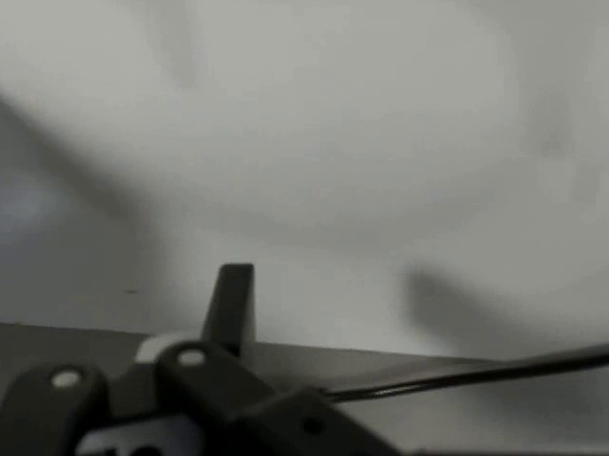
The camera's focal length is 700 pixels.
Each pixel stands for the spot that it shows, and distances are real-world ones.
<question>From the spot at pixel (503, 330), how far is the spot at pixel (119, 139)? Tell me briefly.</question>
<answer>0.132m</answer>
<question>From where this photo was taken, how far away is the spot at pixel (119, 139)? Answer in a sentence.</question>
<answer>It's about 0.216m away.</answer>
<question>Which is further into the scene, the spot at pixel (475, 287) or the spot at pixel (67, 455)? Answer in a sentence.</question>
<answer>The more distant is the spot at pixel (475, 287).</answer>
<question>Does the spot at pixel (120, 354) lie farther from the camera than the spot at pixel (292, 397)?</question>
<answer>Yes</answer>
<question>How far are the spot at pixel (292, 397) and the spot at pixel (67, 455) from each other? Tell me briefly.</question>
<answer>roughly 0.030m</answer>
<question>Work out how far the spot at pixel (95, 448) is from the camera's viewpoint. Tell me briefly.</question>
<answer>Roughly 0.106m.</answer>
